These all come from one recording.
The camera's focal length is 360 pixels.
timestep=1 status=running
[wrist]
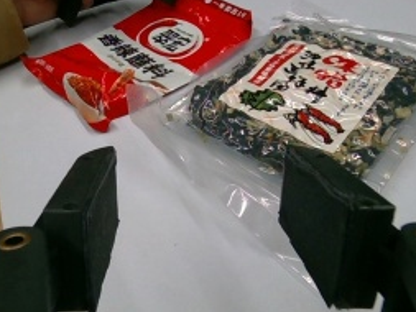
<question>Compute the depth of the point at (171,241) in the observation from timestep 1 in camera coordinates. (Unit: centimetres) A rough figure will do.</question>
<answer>23 centimetres</answer>
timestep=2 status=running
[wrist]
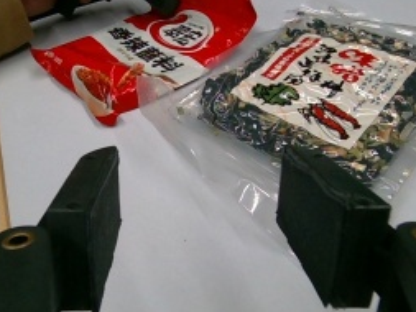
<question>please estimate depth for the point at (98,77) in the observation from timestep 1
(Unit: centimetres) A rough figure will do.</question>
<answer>32 centimetres</answer>
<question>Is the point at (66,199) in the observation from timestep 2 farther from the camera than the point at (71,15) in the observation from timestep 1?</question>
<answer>No</answer>
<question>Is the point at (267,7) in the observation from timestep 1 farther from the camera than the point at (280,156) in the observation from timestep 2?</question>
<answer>Yes</answer>
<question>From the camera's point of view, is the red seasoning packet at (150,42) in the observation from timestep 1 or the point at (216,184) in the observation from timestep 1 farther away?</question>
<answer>The red seasoning packet at (150,42) in the observation from timestep 1</answer>
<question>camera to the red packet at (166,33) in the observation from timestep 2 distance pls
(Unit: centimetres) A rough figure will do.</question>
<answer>39 centimetres</answer>
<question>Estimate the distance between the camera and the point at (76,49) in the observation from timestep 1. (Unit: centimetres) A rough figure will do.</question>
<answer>36 centimetres</answer>
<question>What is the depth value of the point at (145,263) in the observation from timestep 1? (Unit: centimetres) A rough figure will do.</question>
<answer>22 centimetres</answer>
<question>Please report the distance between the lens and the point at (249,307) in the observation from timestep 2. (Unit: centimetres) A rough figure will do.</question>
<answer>19 centimetres</answer>
